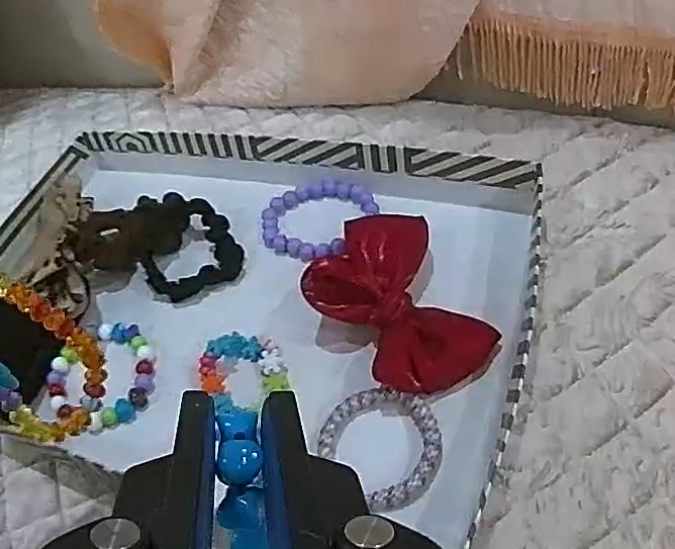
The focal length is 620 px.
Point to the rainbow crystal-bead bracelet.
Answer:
(57, 345)

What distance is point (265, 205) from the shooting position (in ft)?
1.283

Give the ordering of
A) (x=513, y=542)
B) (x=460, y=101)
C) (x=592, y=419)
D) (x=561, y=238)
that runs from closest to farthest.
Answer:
(x=513, y=542)
(x=592, y=419)
(x=561, y=238)
(x=460, y=101)

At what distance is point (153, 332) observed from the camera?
33.6 cm

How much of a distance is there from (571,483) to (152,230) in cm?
27.3

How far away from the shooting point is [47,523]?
264 mm

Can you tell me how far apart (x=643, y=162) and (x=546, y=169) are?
7.0 cm

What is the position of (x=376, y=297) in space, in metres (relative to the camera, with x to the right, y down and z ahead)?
(0.019, 0.011, 0.300)

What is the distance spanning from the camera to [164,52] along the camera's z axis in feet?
1.659

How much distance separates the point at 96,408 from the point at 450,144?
0.922 feet

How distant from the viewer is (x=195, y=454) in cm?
9.7

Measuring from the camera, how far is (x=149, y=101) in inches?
20.89

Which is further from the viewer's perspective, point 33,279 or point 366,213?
point 366,213

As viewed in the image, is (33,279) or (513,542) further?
(33,279)

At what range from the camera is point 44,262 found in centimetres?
31.3

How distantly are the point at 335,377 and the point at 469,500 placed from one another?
0.090m

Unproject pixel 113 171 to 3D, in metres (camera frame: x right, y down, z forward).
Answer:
(-0.167, -0.078, 0.443)

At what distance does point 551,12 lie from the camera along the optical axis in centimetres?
34.8
